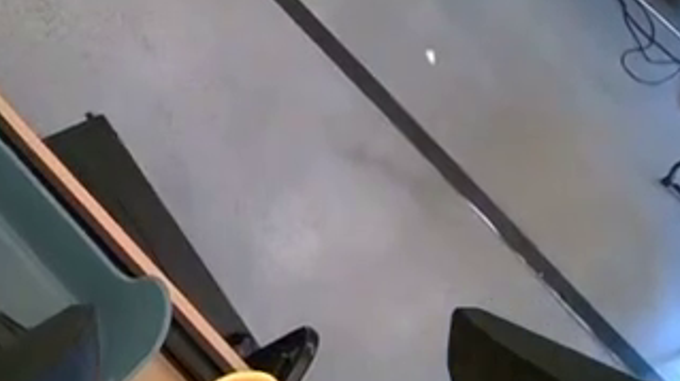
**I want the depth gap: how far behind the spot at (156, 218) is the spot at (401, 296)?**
About 2.6 ft.

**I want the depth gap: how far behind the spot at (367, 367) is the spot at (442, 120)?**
About 1.5 ft.

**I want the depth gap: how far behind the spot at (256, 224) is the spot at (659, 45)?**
About 4.2 ft.

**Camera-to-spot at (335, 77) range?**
About 6.0 ft.

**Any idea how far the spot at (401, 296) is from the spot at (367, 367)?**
About 0.7 ft.

